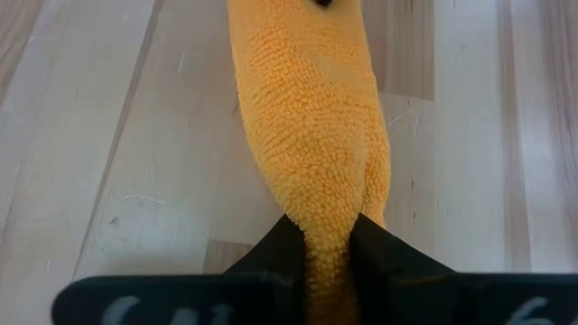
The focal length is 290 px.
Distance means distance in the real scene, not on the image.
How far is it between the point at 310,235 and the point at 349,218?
1.3cm

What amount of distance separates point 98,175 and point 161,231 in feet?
0.098

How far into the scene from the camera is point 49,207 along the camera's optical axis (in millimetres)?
96

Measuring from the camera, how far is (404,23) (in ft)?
0.395

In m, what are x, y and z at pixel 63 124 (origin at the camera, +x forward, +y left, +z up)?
(0.102, 0.081, 0.015)

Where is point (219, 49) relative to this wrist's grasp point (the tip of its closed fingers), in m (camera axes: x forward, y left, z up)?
(0.004, 0.038, 0.065)

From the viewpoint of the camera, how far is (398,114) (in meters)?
0.112

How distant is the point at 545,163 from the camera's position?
0.114 m

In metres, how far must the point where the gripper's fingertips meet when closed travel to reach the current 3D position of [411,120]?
0.051

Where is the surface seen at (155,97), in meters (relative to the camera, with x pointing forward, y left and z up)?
(0.107, 0.050, 0.025)

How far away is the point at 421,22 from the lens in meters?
0.121

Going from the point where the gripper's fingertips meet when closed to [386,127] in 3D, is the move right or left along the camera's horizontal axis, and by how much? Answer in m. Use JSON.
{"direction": "right", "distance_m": 0.026}

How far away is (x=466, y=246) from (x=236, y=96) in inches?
3.94

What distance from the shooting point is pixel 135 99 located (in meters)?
0.106

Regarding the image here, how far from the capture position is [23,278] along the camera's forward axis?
8.9cm

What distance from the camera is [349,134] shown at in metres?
0.092

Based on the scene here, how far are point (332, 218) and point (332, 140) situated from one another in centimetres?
2.4

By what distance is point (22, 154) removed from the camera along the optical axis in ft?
0.319

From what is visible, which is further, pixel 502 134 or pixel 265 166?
pixel 502 134

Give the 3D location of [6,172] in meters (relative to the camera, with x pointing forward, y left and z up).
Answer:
(0.095, 0.093, -0.002)

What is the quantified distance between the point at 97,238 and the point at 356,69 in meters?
0.104

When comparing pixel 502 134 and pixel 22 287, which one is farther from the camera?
pixel 502 134
